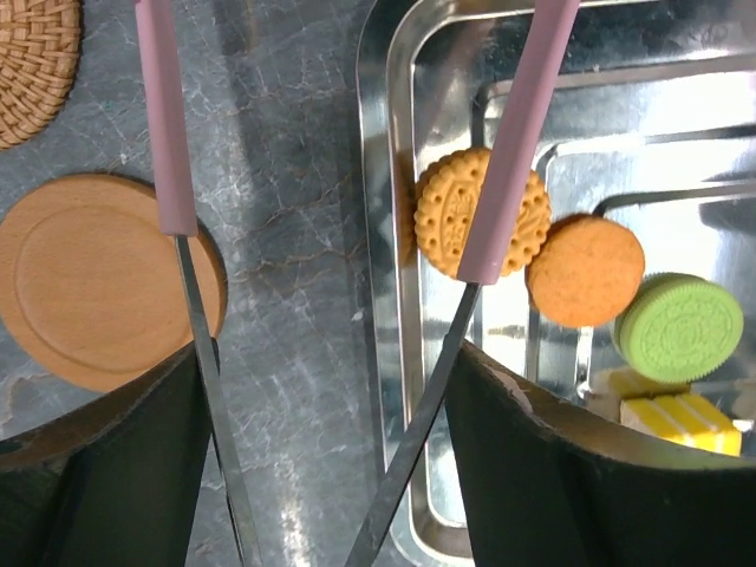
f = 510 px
Input: If a curtain were drawn across the photo starting from the right edge, would the orange biscuit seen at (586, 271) be hidden before the centre is? Format: JSON
Output: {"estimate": "yes"}
Input: Which way, left or right, would I slide the gripper in a photo edit to move it away from the orange biscuit? Format: JSON
Output: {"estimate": "left"}
